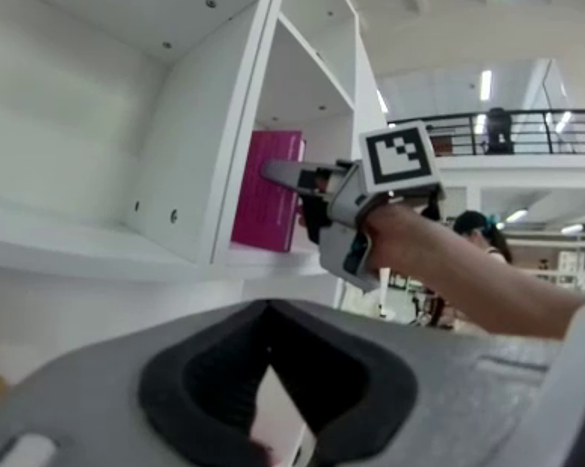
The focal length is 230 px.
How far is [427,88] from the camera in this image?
11.235ft

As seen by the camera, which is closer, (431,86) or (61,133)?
(61,133)

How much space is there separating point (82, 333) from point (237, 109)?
17.13 inches

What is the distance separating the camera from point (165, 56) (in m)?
0.283

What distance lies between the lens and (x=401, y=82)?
3.496 meters

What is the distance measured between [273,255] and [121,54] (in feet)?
1.353

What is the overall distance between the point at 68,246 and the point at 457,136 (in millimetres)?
4469

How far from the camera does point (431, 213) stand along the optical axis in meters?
0.223

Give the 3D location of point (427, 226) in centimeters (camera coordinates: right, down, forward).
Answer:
(13.1, -0.3, 21.2)

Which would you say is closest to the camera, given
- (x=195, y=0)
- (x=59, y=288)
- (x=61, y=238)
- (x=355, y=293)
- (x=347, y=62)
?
(x=61, y=238)

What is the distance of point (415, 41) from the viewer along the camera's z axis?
9.282 ft

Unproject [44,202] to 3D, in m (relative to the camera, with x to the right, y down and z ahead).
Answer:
(-0.344, -0.026, 0.207)

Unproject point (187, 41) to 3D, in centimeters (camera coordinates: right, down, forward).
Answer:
(-15.9, -30.1, 25.2)

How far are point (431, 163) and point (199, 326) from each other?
0.198 m

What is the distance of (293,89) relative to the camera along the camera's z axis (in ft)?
1.216

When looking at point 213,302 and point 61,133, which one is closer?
point 61,133

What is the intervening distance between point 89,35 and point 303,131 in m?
0.465

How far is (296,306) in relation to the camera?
10.6 centimetres

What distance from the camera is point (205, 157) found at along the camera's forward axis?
19.6 centimetres

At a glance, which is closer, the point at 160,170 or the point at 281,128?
the point at 160,170

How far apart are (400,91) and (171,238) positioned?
4849 mm

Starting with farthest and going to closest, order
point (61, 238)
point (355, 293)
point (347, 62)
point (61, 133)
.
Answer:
point (355, 293) > point (347, 62) > point (61, 133) > point (61, 238)

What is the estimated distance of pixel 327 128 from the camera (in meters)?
0.454
